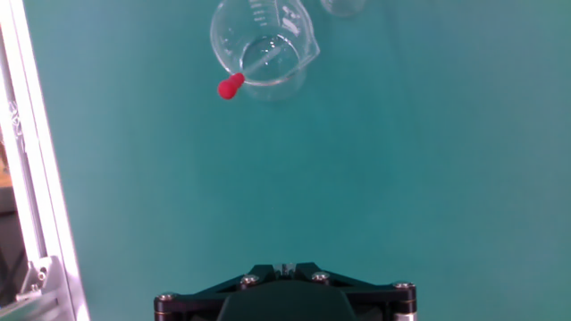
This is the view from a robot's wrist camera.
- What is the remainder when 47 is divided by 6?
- 5
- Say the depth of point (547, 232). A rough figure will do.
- approximately 438 mm
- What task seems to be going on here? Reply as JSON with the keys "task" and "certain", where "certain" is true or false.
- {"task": "handling lab items such as a dropper and a beaker", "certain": false}
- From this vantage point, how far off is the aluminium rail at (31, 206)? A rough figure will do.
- approximately 463 mm
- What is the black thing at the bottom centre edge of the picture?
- Part of a robot gripper
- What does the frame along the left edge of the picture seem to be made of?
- Metal, probably aluminium
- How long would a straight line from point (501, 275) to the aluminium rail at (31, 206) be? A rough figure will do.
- approximately 532 mm
